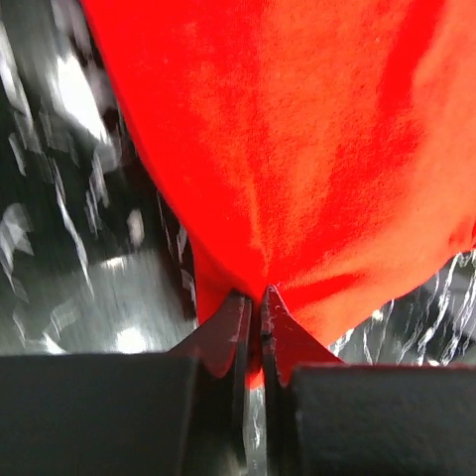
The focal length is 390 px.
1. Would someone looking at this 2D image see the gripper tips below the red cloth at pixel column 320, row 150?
yes
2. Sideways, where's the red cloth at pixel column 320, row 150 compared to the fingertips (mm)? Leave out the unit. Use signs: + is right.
+26
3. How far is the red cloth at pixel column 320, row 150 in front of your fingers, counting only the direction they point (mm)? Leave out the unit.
52
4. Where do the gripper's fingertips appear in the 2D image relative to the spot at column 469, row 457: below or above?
above
